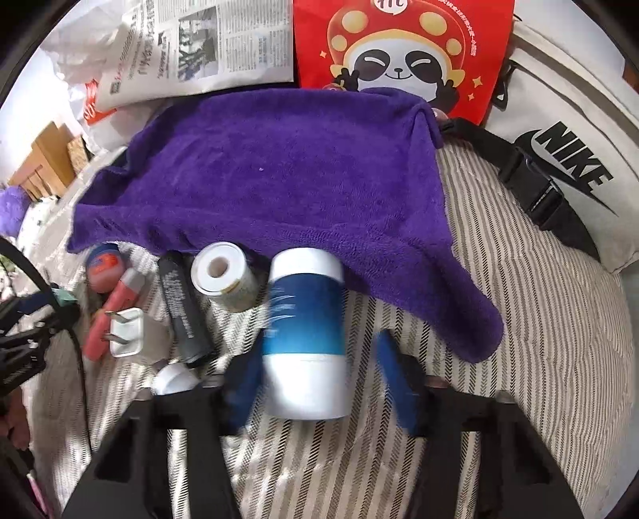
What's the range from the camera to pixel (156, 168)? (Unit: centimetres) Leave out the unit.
21.3

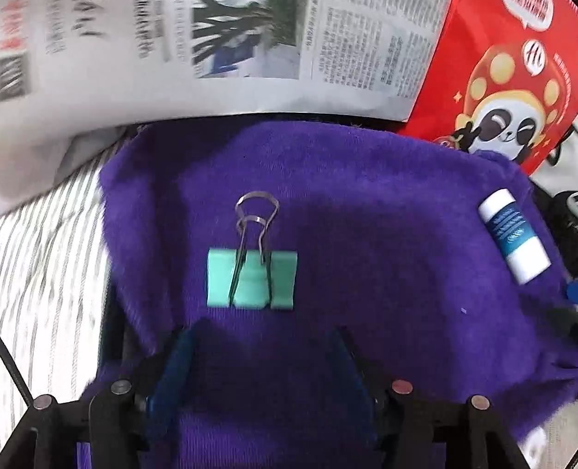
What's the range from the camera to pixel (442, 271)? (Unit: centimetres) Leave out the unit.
15.7

